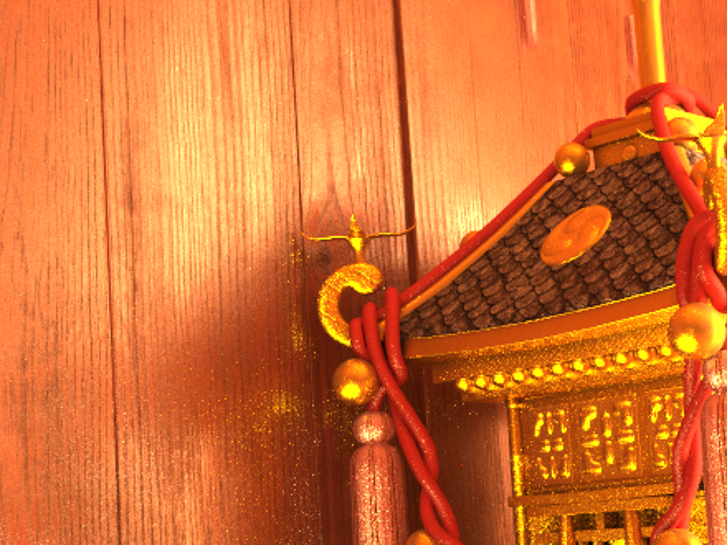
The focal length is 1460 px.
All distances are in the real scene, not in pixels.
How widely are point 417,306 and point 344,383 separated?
0.13 m

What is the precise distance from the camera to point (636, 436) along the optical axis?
1.53 metres

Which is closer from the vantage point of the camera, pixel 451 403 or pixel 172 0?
pixel 172 0

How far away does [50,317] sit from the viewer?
1507 millimetres

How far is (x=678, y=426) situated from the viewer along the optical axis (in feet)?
4.86

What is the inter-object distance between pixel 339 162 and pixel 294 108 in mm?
86

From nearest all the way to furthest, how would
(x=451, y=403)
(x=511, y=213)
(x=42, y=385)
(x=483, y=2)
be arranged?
(x=42, y=385) < (x=511, y=213) < (x=451, y=403) < (x=483, y=2)

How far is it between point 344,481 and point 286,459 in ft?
0.28

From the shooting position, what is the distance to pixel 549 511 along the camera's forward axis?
5.15ft

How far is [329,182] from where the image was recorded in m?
1.78

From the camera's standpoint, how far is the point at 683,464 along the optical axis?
135cm

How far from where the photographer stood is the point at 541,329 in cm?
150

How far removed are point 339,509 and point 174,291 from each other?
1.05ft

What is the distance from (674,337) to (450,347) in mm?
362

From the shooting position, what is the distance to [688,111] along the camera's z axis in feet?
5.59

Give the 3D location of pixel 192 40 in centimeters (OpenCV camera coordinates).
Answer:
(-19, -26, 168)

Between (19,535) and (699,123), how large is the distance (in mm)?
869

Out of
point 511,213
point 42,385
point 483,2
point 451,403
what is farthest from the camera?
point 483,2

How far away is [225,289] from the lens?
5.42ft

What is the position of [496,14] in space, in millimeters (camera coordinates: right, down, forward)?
(185, -356, 2027)

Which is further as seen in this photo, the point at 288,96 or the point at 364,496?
the point at 288,96

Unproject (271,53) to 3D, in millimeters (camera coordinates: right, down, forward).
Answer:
(-105, -256, 1753)

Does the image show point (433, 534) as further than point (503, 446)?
No
